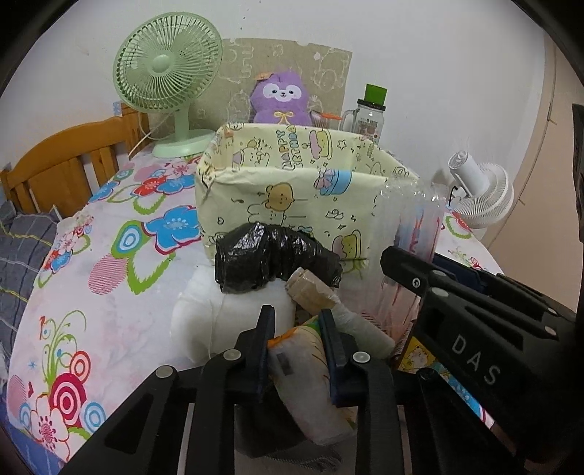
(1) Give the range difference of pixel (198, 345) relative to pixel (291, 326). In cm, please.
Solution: -2.8 cm
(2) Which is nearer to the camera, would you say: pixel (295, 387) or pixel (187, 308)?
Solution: pixel (295, 387)
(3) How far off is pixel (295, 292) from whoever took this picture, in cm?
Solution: 16.5 cm
